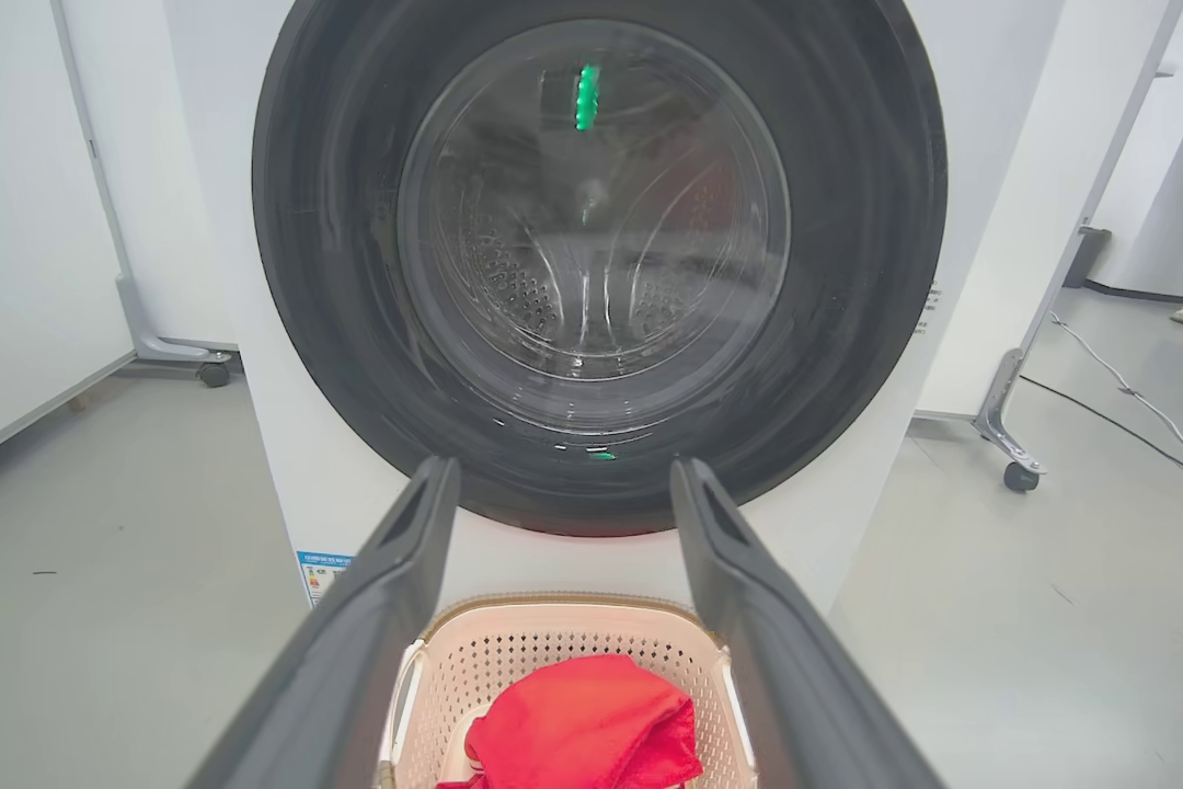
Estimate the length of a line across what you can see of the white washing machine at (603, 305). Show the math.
True span ≈ 55.1 cm
Endpoints: (231, 305), (950, 305)
Apparent span = 950 - 231 = 719 px
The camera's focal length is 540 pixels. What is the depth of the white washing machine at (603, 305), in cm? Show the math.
Distance = focal length · true span / apparent span = 540 · 55.1 / 719 = 41.4 cm
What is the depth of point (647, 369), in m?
0.46
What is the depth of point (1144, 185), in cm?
221.1
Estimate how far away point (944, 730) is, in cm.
56.2
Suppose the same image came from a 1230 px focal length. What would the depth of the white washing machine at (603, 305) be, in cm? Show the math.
Distance = focal length · true span / apparent span = 1230 · 55.1 / 719 = 94.3 cm
